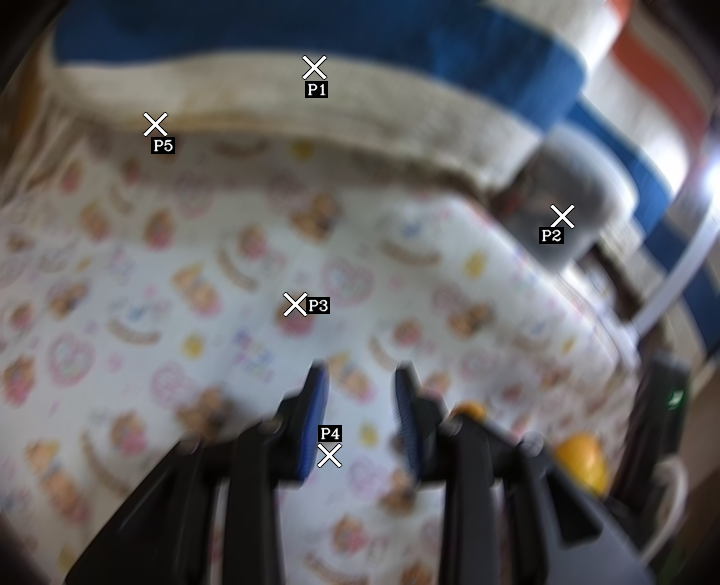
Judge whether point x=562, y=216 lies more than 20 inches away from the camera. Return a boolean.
False
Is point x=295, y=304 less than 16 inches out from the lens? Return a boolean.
True
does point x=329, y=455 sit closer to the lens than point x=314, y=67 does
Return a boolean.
False
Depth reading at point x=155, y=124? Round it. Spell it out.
Four inches.
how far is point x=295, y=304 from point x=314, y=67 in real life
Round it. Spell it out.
Six inches.
